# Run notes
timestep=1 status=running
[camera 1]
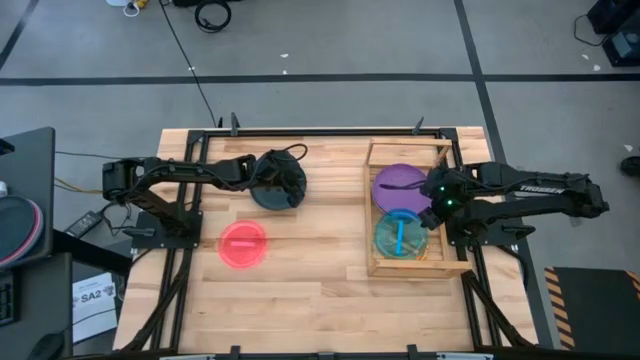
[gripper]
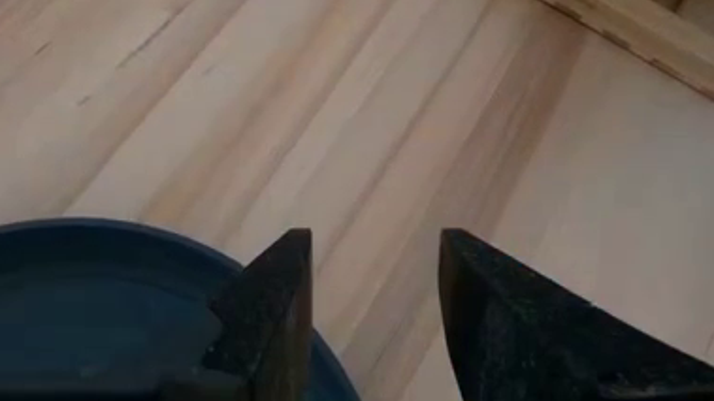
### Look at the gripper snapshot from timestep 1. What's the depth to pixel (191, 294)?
20.8 centimetres

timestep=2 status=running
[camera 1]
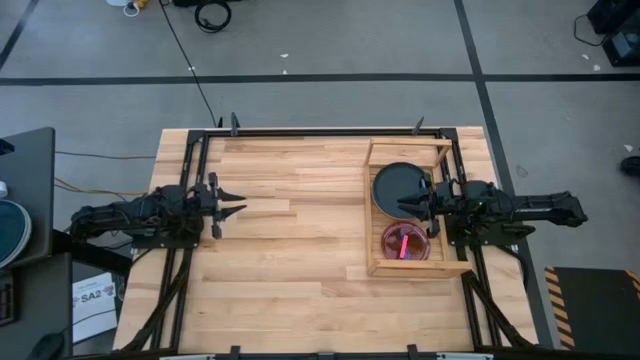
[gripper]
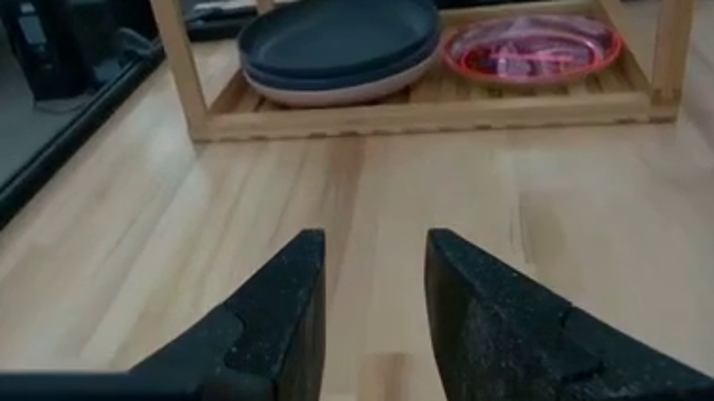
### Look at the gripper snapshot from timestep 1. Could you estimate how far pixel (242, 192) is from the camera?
23.9 centimetres

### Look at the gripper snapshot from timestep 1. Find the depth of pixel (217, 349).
6.5 centimetres

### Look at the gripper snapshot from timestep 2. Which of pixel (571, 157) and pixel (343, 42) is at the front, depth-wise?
Pixel (571, 157)

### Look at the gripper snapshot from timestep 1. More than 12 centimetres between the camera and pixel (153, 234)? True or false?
True

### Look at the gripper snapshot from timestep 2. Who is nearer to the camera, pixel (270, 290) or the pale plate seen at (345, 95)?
Pixel (270, 290)

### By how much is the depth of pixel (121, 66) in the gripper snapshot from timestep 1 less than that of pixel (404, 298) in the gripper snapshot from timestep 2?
10.0 centimetres

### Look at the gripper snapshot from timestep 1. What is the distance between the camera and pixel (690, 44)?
28.7 centimetres

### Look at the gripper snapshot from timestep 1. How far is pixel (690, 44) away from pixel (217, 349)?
29.4 centimetres

